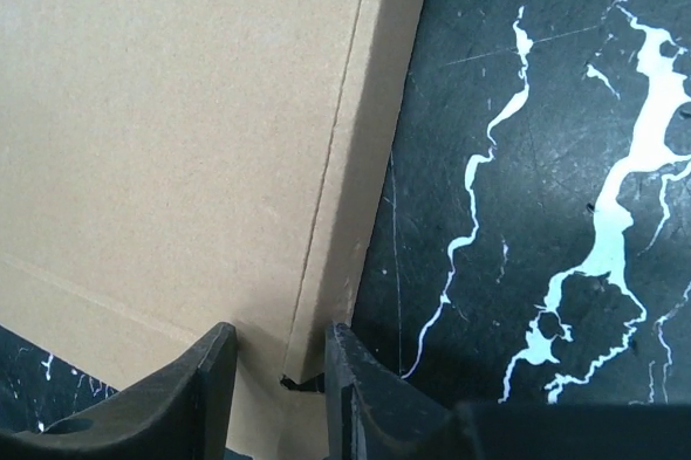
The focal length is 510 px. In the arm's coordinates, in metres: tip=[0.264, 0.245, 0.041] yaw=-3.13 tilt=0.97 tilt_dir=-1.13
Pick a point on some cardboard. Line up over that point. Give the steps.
Cardboard: at (173, 118)
Spot straight below the gripper: (277, 333)
Error right in the image ~ -0.035 m
Error up in the image ~ 0.066 m
Image right, in the arm's axes = (cos(yaw), sin(yaw)) = (cos(-3.13), sin(-3.13)) = (-1.000, -0.012)
Image up, in the arm's axes = (-sin(yaw), cos(yaw)) = (0.012, -1.000)
Move = error right * image right + error up * image up = -0.035 * (-1.000, -0.012) + 0.066 * (0.012, -1.000) = (0.036, -0.066) m
Goal = tip + move = (0.264, 0.245) + (0.036, -0.066) = (0.300, 0.179) m
Length of the move = sqrt(0.036**2 + (-0.066)**2) = 0.075 m
Lined up before moving (within 0.02 m)? 0.075 >= 0.02, so no
